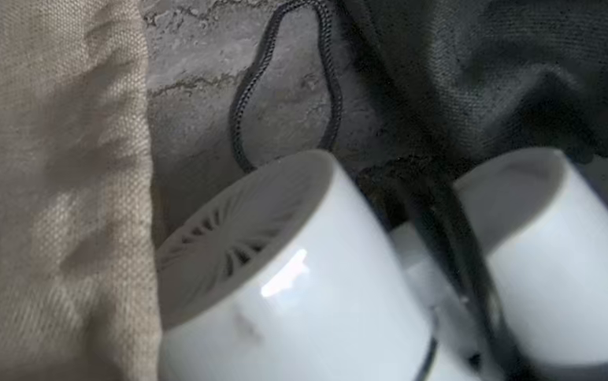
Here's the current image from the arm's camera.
point 554,306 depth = 13.5 centimeters
distance from camera to point 460,14 = 19.7 centimeters
camera range to point 381,9 = 21.0 centimeters
camera distance point 455,59 minus point 142,207 = 7.7 centimeters
point 528,335 vs point 173,4 nearer camera = point 528,335
